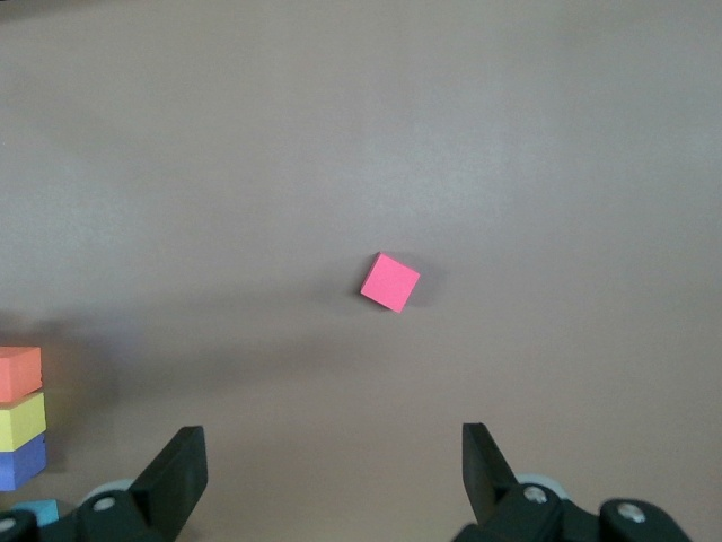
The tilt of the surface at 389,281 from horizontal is 2 degrees.
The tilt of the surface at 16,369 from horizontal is 90 degrees.
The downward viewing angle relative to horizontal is 84 degrees.
